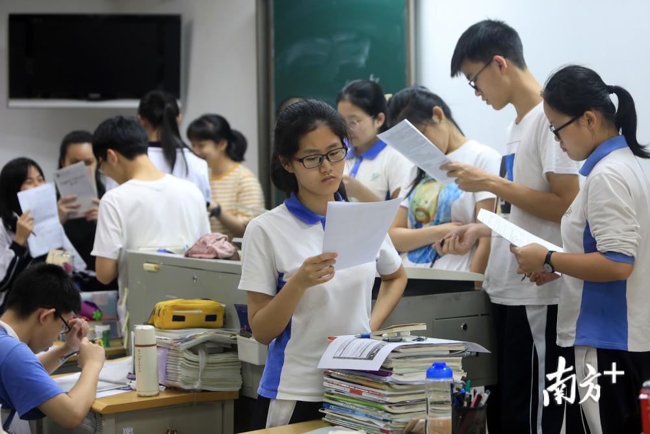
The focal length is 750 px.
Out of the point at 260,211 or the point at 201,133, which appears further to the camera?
the point at 201,133

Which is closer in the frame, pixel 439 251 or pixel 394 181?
pixel 439 251

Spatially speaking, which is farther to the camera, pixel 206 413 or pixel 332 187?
pixel 206 413

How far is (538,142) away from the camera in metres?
2.44

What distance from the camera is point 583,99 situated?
6.81 feet

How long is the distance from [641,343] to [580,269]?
0.85ft

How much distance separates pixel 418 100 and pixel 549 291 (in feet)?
2.99

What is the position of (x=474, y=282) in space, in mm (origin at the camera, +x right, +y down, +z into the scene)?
(530, 231, 2650)

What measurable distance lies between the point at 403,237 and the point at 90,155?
98.5 inches

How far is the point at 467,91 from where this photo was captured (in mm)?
4059

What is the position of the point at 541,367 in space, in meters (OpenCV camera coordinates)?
(0.71, 0.50, 2.47)

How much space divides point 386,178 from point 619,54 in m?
1.09

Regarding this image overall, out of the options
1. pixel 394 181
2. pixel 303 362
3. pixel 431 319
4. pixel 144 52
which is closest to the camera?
pixel 303 362

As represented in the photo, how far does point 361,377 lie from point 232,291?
1.01 meters

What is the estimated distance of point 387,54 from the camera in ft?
15.2

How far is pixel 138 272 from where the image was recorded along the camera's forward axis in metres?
3.26

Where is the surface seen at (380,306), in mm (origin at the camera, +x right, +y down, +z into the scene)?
(157, 254, 2111)

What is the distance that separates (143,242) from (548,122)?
1.86 metres

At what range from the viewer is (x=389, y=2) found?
4605 millimetres

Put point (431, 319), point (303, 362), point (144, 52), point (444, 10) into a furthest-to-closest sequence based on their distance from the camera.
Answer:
point (144, 52) > point (444, 10) > point (431, 319) > point (303, 362)

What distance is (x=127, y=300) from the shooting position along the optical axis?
341 centimetres

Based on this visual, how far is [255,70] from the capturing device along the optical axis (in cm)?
606

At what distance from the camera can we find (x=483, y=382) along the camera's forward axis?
2617 millimetres
